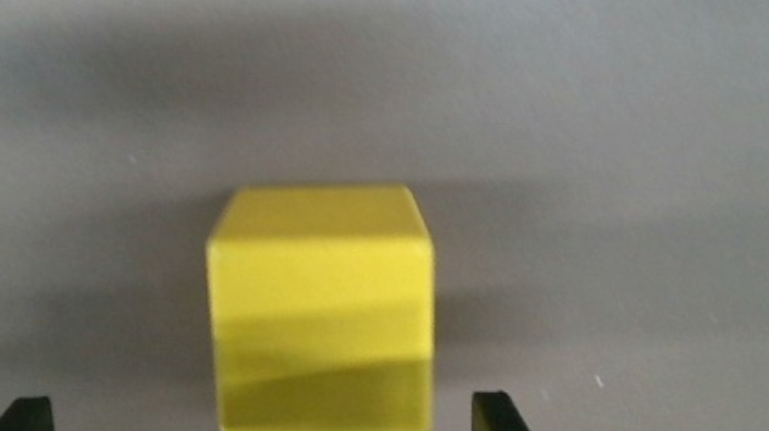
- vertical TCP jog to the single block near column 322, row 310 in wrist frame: Up 0.8 in.
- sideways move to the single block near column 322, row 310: Right 0.5 in.
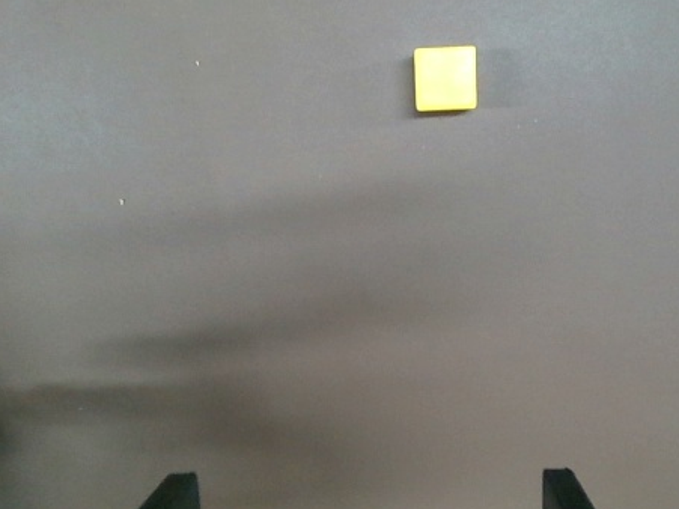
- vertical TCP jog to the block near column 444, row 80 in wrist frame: Up 7.0 in.
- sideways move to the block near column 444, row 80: Right 1.7 in.
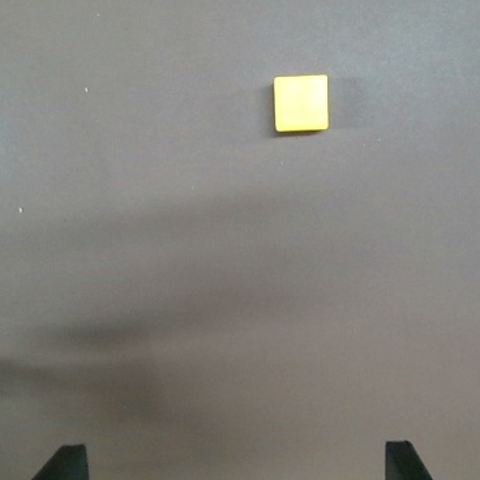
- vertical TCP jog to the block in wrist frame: Up 7.1 in.
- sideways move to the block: Right 1.8 in.
